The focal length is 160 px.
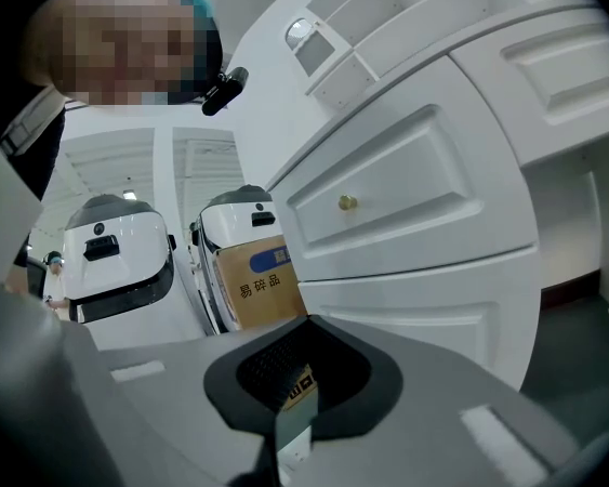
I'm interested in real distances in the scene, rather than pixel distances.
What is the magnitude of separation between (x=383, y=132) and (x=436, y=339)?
27.5 centimetres

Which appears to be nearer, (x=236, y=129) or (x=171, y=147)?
(x=171, y=147)

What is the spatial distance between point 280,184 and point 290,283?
39.6 centimetres

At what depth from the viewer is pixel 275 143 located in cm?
117.8

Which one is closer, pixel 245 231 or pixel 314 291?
pixel 314 291

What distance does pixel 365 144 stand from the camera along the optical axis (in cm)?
18.0

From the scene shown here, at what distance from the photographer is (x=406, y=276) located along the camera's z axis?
0.590 ft

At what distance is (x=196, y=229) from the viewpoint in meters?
1.028

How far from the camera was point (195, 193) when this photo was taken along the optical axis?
119.11 inches

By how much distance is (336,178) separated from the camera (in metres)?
0.230

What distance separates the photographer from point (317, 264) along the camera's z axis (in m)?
0.297

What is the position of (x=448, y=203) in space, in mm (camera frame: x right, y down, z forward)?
(148, -40, 131)

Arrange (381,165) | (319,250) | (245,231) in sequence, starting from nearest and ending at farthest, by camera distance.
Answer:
(381,165), (319,250), (245,231)

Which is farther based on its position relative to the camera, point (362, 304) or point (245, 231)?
point (245, 231)

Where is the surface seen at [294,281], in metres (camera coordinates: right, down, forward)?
(-0.038, 0.148, 0.621)

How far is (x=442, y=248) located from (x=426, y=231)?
26 millimetres

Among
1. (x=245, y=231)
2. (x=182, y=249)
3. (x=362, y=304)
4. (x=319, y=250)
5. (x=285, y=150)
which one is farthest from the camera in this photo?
(x=182, y=249)

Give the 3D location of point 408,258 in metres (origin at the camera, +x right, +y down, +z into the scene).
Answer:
(0.125, 0.018, 0.175)

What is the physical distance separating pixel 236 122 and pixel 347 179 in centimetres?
218.2

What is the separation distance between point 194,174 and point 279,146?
224.5 centimetres

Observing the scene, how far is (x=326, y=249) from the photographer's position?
27.8 centimetres

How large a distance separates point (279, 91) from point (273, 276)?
4.519ft

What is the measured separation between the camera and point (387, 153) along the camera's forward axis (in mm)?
165
